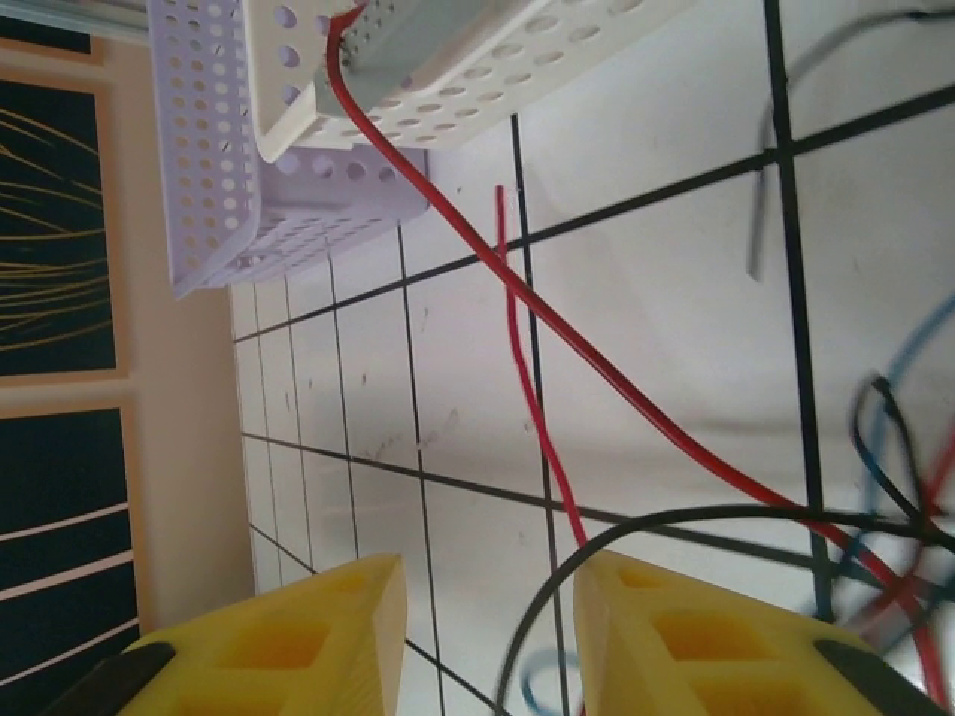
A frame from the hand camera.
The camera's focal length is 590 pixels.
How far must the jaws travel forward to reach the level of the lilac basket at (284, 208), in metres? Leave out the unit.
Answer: 0.167
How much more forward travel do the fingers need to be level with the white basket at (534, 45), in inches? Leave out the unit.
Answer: 4.5
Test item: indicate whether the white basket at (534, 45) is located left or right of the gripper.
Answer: right
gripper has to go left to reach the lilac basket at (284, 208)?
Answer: Yes.
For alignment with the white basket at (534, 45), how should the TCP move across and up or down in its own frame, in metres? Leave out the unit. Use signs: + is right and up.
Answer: [0.013, 0.079]
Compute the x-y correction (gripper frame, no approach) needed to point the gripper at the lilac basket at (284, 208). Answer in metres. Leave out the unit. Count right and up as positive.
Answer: [-0.079, 0.024]
